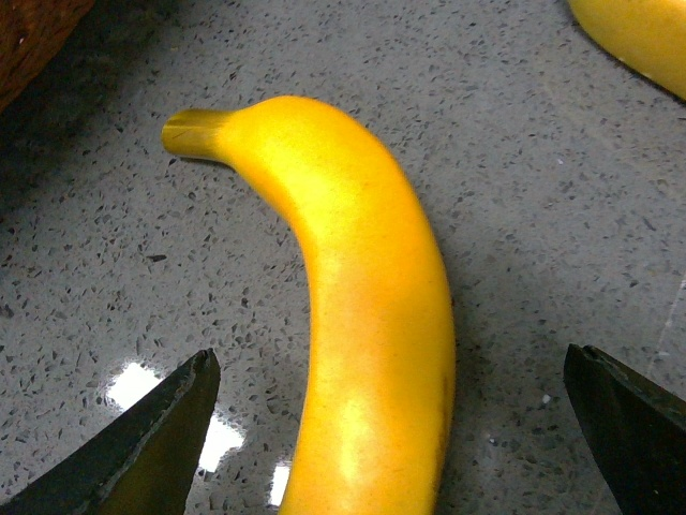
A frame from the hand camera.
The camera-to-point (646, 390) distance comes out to 0.080 meters.
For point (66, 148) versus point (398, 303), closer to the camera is point (398, 303).
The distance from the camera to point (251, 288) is 0.142 meters.
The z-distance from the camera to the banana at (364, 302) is 0.100 meters.
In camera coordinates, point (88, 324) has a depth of 0.142 meters.
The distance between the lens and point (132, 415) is 0.074 meters.
